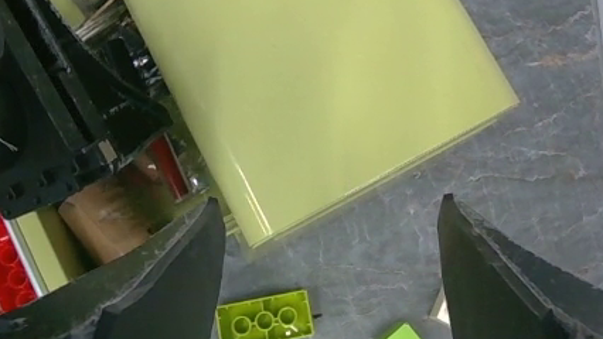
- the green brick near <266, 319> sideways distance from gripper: 4.8 cm left
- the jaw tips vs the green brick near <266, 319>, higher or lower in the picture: higher
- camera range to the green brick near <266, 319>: 42.9 cm
